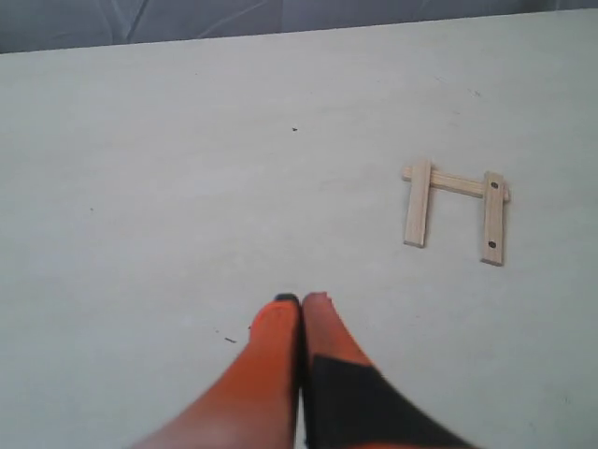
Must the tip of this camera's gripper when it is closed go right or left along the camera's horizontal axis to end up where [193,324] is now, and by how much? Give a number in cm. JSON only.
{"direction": "left", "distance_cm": 8.0}

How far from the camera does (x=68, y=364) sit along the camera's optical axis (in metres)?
0.320

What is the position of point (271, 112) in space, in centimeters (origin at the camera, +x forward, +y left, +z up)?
(52.9, 3.0, 10.5)

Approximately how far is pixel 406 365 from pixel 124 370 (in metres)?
0.205

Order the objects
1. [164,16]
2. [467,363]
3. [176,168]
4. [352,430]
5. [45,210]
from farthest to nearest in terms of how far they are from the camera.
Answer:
1. [164,16]
2. [176,168]
3. [45,210]
4. [467,363]
5. [352,430]

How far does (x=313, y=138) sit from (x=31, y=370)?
33.3 cm

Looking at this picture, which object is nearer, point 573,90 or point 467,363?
point 467,363

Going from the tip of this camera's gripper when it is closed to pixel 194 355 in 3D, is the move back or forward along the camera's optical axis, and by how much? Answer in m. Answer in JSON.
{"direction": "forward", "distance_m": 0.216}

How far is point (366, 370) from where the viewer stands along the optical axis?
81 millimetres

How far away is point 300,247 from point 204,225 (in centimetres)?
8.8

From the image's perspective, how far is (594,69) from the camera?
27.85 inches

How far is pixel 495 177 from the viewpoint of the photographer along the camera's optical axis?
1.601 ft

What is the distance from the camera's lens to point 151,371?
12.77 inches

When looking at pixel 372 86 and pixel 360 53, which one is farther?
pixel 360 53

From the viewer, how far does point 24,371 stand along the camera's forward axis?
1.029 feet

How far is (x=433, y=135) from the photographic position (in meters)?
0.542

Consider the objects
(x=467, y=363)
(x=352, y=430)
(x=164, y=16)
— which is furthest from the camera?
(x=164, y=16)

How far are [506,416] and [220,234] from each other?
0.265 metres

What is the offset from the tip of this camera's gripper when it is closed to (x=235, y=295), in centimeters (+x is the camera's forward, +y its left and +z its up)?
(25.2, 5.1, -4.2)

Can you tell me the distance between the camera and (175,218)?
0.413 metres

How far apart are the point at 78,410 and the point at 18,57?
1.378 feet

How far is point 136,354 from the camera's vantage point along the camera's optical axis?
330 millimetres

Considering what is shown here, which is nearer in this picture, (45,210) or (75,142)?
(45,210)

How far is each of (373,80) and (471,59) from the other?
0.178m

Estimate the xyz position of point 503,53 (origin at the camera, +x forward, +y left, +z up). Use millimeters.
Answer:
(700, -310, 226)

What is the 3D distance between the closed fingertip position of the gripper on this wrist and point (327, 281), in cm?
27.5

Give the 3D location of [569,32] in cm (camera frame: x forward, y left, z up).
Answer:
(78.3, -45.8, 28.9)
